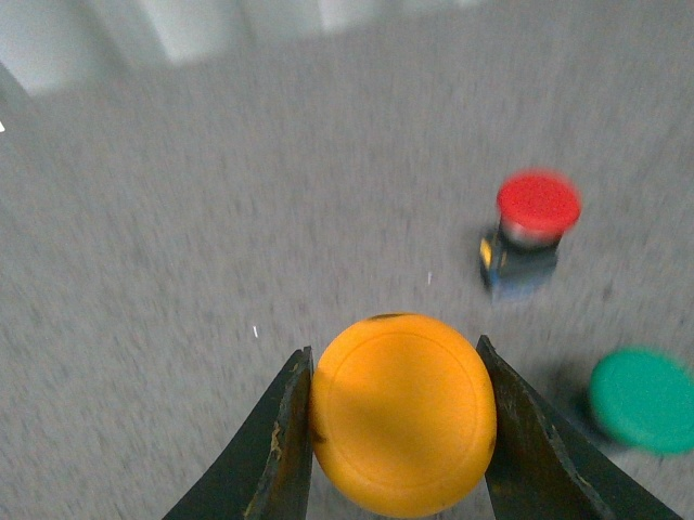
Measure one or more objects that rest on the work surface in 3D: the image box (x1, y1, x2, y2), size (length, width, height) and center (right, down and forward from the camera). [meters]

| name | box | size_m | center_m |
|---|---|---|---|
| small jar with red lid | [479, 168, 581, 300] | [0.038, 0.031, 0.077] | [0.092, -0.007, 0.232] |

